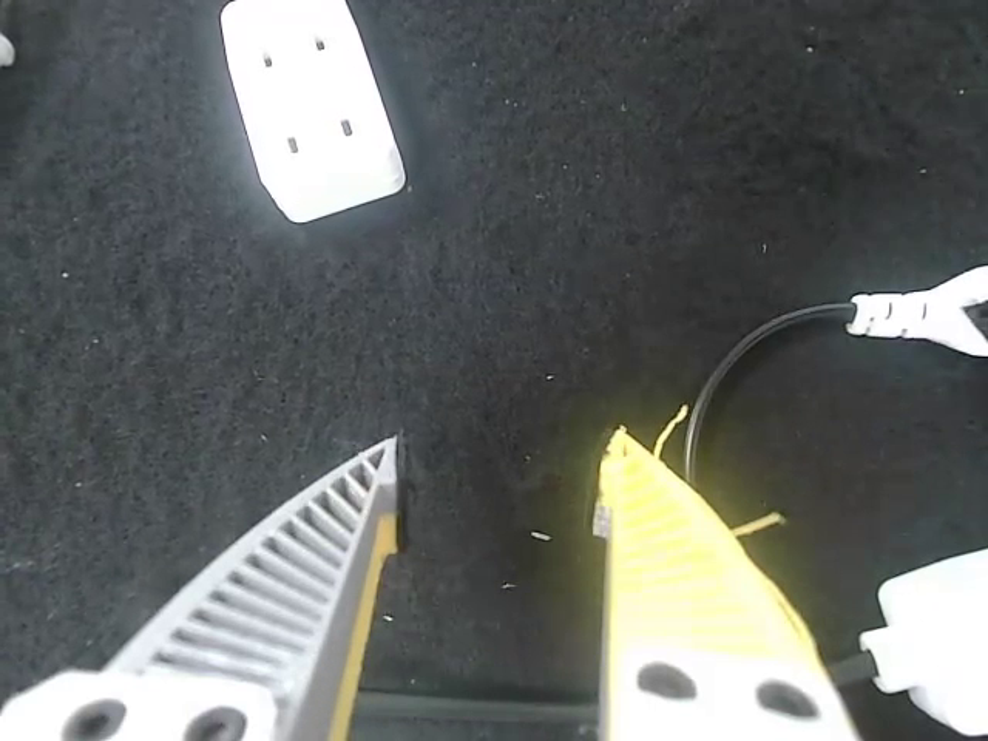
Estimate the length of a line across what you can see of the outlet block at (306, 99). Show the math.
Real size ~ 2.9 cm
Opposite edges: (242, 120), (374, 78)
Size in pixels = sqrt((374 - 242)**2 + (120 - 78)**2) = 139 px
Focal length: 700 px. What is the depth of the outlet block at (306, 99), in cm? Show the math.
Depth = focal length * real size / size in pixels = 700 * 2.9 / 139 = 14.6 cm
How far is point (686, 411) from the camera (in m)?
0.159
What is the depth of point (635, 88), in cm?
17.6
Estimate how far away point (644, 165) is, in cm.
17.3
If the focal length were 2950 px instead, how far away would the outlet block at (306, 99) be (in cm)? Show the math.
Depth = focal length * real size / size in pixels = 2950 * 2.9 / 139 = 61.5 cm
